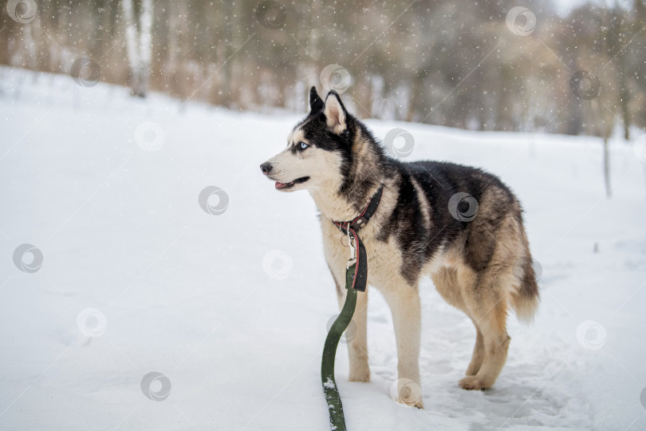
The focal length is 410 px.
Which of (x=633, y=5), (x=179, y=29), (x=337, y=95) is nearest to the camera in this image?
(x=337, y=95)

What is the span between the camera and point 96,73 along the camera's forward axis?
1075 cm

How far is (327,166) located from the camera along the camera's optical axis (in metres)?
2.63

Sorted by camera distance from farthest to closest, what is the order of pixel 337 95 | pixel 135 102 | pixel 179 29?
pixel 179 29, pixel 135 102, pixel 337 95

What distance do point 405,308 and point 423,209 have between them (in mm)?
697

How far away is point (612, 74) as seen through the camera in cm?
795

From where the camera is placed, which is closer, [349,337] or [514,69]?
[349,337]

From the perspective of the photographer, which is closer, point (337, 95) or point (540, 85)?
point (337, 95)

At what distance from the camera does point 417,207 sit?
283 centimetres

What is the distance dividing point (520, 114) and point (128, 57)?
1439cm

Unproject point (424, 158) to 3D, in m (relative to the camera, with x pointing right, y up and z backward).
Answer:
(2.20, 1.23, -8.85)

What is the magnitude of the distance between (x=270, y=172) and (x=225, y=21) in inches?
466

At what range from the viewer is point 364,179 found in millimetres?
2709

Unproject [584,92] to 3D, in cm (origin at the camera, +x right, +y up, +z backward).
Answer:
(546, 255, -855)

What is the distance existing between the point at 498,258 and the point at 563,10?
32.7ft

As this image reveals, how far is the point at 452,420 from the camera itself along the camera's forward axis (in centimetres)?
255

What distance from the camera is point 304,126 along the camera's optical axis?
109 inches

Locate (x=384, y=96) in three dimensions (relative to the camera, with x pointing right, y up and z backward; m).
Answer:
(2.18, 4.24, -14.66)

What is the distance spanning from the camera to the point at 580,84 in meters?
8.75

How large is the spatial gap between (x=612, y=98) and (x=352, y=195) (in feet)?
28.2

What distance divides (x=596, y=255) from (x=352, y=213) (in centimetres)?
448

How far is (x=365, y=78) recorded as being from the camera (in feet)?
46.1
